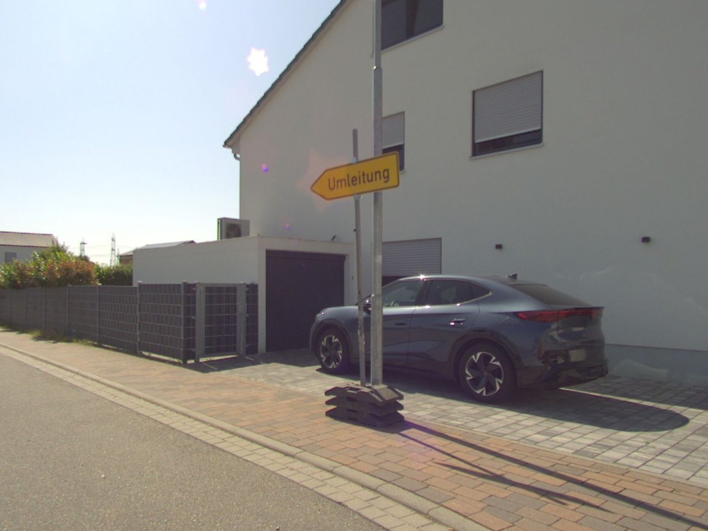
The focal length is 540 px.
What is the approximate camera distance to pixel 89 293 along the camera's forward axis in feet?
43.5

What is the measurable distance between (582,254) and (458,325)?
151 inches

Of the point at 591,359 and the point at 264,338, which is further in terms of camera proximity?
the point at 264,338

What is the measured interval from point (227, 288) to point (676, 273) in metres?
8.16

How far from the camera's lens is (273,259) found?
11.5 m

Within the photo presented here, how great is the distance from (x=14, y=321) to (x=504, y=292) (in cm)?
1943

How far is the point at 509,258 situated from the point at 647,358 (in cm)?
281

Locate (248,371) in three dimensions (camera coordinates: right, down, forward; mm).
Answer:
(-1785, 1741, 8897)

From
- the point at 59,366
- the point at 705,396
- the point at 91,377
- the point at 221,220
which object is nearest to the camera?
the point at 705,396

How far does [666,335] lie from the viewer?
876cm

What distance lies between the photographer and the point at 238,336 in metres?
10.5

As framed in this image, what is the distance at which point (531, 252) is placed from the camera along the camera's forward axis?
10223 millimetres

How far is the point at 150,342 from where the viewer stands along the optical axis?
10723mm

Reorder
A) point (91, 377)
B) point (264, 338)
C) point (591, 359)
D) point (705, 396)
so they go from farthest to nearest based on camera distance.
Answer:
1. point (264, 338)
2. point (91, 377)
3. point (705, 396)
4. point (591, 359)

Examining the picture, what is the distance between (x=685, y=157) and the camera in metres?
8.69

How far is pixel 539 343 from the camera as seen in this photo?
20.7 feet

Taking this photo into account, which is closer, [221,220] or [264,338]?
[264,338]

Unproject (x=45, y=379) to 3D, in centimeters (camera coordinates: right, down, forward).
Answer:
(-511, 182, 843)

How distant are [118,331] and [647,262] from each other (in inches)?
415

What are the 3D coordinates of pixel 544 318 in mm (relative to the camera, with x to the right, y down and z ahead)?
(2170, 593, 6372)

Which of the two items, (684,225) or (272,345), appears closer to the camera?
(684,225)

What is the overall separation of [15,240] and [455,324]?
215ft

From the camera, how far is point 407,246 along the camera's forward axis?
40.1 feet
